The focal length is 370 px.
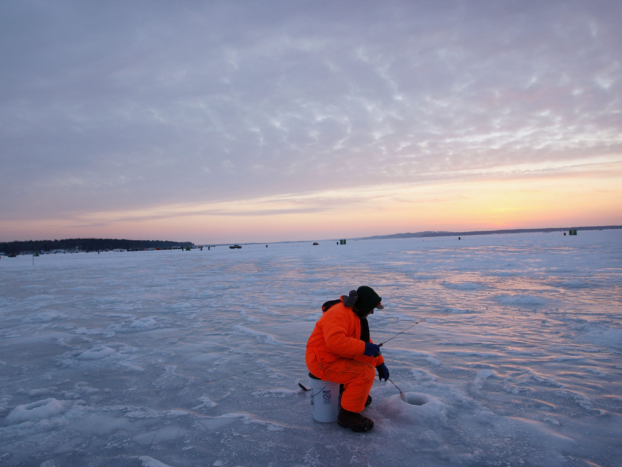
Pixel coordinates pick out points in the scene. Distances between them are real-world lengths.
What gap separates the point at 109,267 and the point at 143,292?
1667 centimetres

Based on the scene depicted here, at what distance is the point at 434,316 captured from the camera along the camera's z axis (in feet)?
22.7

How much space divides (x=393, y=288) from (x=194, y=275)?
10.5m

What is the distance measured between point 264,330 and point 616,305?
256 inches

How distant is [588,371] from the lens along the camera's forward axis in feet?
13.1

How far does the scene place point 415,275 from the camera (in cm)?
1343

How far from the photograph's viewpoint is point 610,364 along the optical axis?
13.8ft

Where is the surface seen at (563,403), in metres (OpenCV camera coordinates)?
(2.20, 1.48, 3.30)

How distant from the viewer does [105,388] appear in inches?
152

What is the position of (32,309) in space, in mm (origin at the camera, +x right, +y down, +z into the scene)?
(-6932, 1893, 8887)

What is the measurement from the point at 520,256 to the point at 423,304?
1519 centimetres

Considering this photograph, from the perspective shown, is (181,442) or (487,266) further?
(487,266)

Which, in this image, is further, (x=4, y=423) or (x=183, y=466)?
(x=4, y=423)

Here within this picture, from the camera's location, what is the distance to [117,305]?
9045mm

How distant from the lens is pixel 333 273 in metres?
15.3

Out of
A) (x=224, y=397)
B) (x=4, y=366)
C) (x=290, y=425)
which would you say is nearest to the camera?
(x=290, y=425)

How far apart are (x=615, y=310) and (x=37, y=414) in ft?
28.0

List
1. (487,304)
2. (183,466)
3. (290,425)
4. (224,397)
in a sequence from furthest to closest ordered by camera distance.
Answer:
(487,304), (224,397), (290,425), (183,466)

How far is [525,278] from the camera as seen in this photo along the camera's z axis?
11.4 m

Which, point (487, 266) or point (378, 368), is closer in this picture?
point (378, 368)

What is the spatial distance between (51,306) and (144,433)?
324 inches

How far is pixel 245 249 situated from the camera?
241 feet

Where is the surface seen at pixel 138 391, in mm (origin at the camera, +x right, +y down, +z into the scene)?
(-1789, 1646, 3750)
